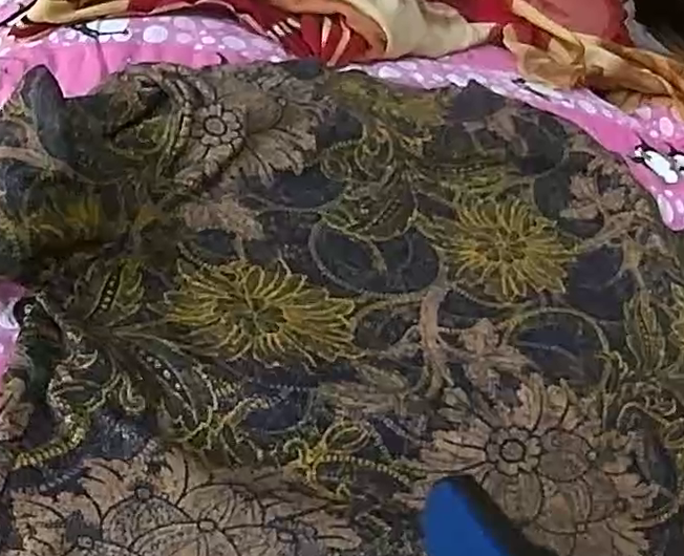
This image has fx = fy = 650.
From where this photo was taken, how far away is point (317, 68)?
approximately 445 millimeters
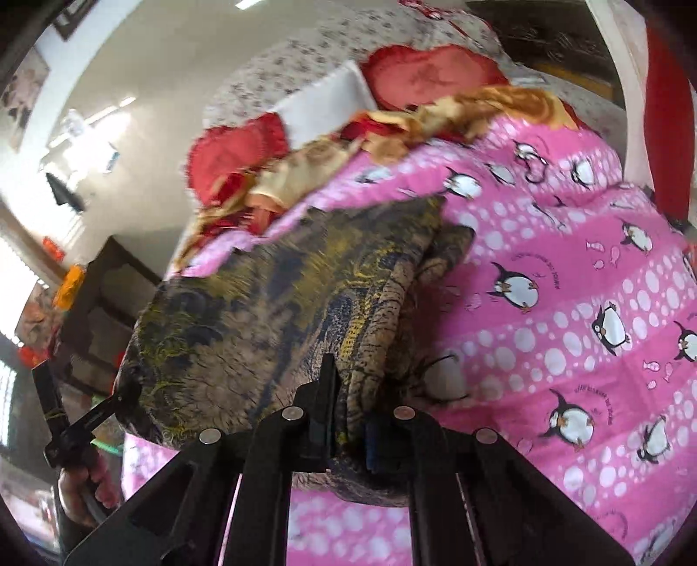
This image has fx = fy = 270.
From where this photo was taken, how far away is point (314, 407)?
approximately 85 millimeters
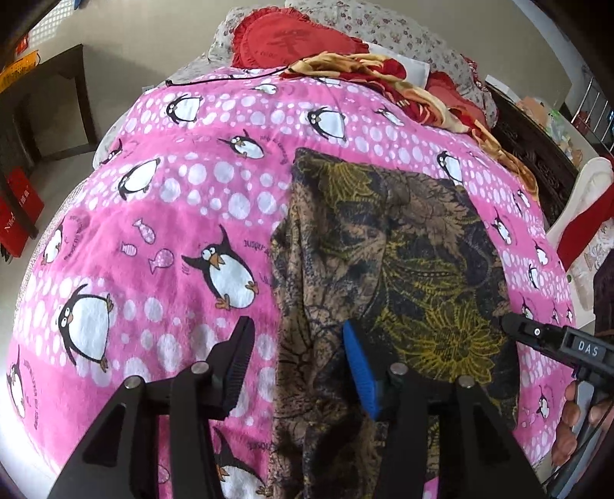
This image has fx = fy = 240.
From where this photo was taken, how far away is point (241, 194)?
approximately 187 millimeters
